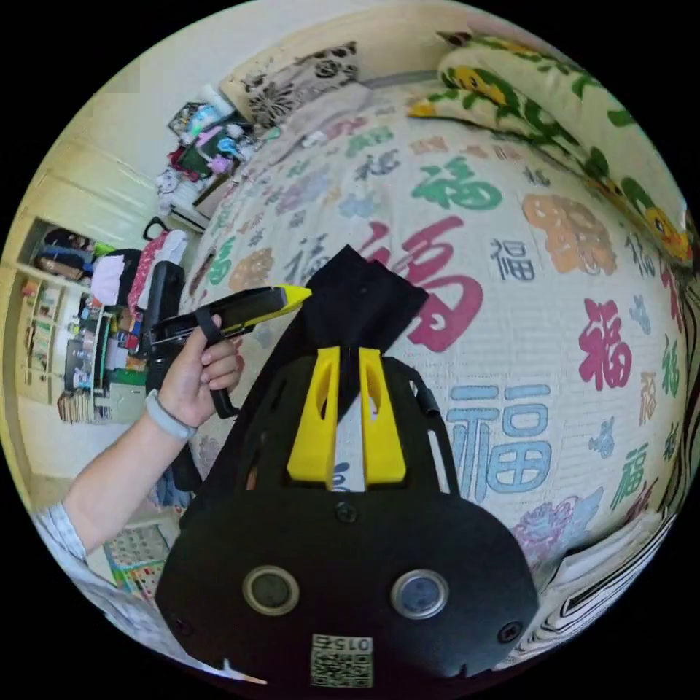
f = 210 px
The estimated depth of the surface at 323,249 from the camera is 13 inches.
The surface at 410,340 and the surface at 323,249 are 9 inches apart.
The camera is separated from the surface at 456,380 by 8 inches.
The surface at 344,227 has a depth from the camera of 13 inches.
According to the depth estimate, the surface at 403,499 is 2 inches from the camera.
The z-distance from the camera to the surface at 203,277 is 22 inches.
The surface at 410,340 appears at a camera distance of 10 inches.
